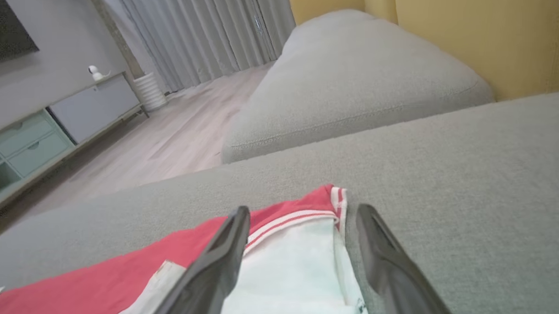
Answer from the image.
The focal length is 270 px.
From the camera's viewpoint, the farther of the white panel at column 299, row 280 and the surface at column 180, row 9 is the surface at column 180, row 9.
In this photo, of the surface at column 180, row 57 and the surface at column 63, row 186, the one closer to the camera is the surface at column 63, row 186.
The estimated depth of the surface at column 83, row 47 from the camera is 2.8 metres.
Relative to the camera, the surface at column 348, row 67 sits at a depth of 0.7 metres.
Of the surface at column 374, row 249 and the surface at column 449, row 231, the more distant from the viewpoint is the surface at column 449, row 231.
